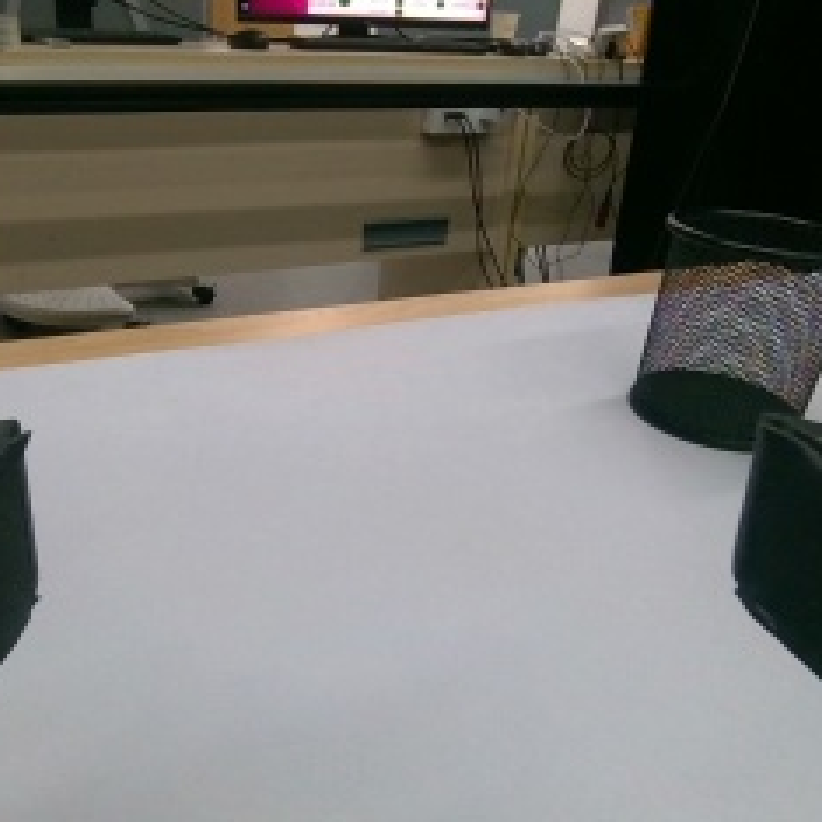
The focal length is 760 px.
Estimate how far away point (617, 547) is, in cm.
29.5
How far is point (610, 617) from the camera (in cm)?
25.9
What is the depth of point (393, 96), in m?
1.171
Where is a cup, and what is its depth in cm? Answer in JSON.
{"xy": [760, 274], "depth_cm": 32.8}
